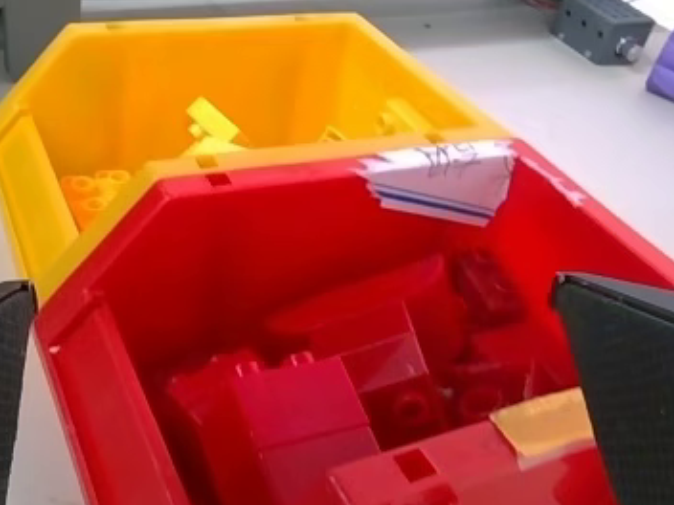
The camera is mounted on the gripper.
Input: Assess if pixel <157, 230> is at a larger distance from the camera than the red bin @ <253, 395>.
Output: yes
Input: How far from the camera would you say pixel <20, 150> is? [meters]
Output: 0.272 meters
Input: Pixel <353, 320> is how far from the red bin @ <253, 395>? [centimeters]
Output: 5.9 centimeters
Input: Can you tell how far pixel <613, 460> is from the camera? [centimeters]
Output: 9.4 centimeters
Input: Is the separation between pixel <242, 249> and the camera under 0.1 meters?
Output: no
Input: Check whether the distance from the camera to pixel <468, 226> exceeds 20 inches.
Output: no
